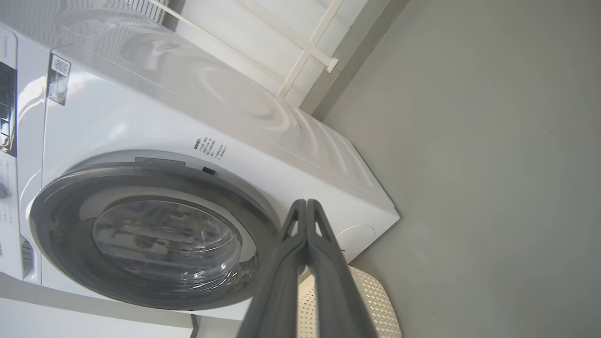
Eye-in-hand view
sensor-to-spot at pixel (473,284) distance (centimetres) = 40.9
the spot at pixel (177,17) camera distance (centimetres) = 103.9
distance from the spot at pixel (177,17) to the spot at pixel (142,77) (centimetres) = 95.8
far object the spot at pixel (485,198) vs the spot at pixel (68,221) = spot at pixel (485,198)
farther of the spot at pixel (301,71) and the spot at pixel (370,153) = spot at pixel (301,71)
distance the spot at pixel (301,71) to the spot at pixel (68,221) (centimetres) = 120.2
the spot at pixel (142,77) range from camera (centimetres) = 36.7
